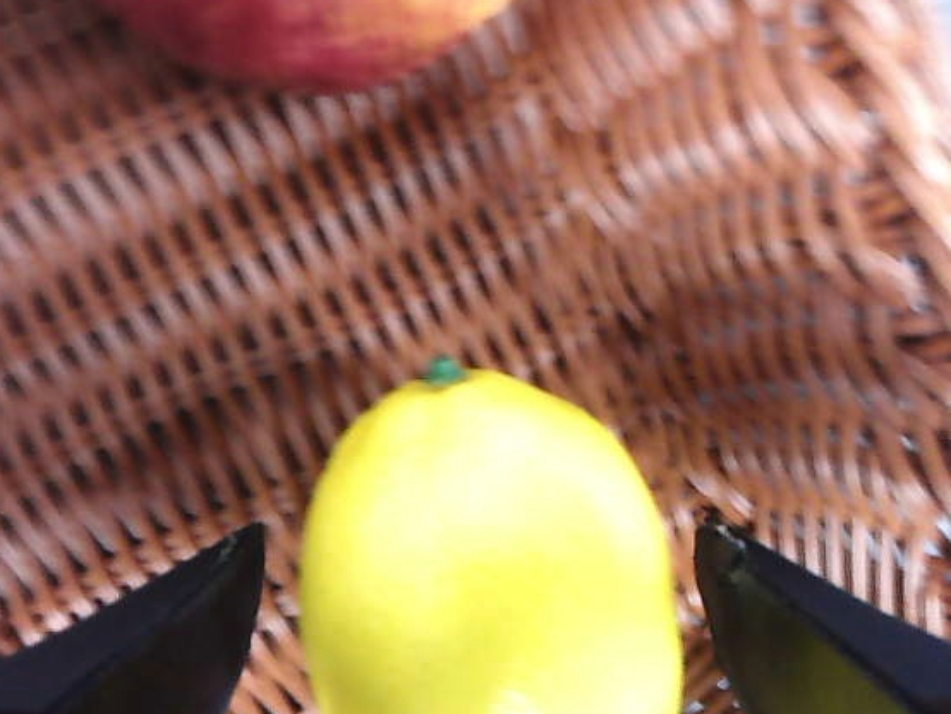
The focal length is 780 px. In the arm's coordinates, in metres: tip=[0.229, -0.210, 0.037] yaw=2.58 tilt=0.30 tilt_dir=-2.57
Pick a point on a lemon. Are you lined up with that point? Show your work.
Lemon: pixel (490, 610)
Where the gripper would land: (482, 546)
Offset right in the picture ≈ -0.004 m
Offset up in the picture ≈ 0.000 m
Picture right, in the arm's axes = (cos(yaw), sin(yaw)) = (cos(2.58), sin(2.58)) = (-0.846, 0.533)
Picture up, in the arm's axes = (-sin(yaw), cos(yaw)) = (-0.533, -0.846)
Move = offset right * picture right + offset up * picture up = -0.004 * (-0.846, 0.533) + 0.000 * (-0.533, -0.846) = (0.003, -0.002) m
New position = tip + move = (0.229, -0.210) + (0.003, -0.002) = (0.232, -0.212) m
Distance to move = sqrt(0.003^2 + (-0.002)^2) = 0.004 m
Lined up (within 0.02 m)? 0.004 < 0.02, so yes
